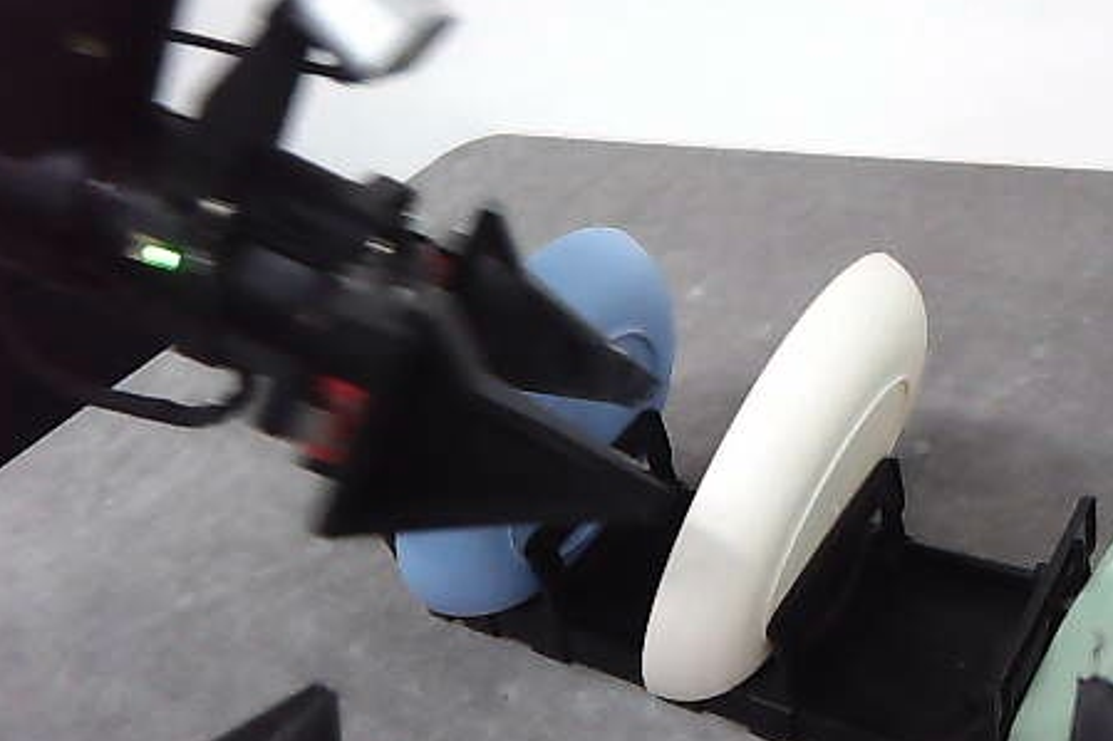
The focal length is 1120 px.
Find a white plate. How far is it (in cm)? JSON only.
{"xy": [826, 410], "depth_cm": 36.9}
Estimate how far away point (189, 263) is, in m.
0.279
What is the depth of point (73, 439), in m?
0.861
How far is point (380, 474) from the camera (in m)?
0.289
